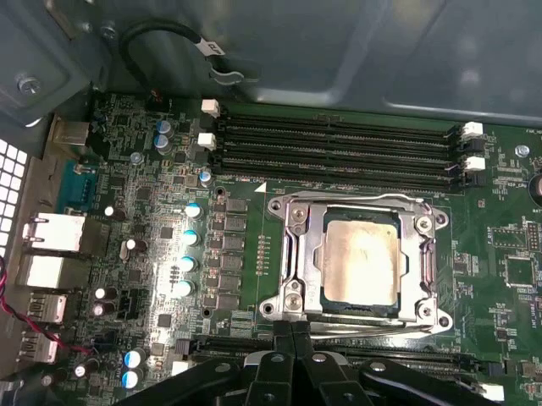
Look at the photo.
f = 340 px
To grasp the cpu at <360, 263>, the gripper must open about 0.040 m.
The camera depth at the cpu at <360, 263> is 0.175 m.
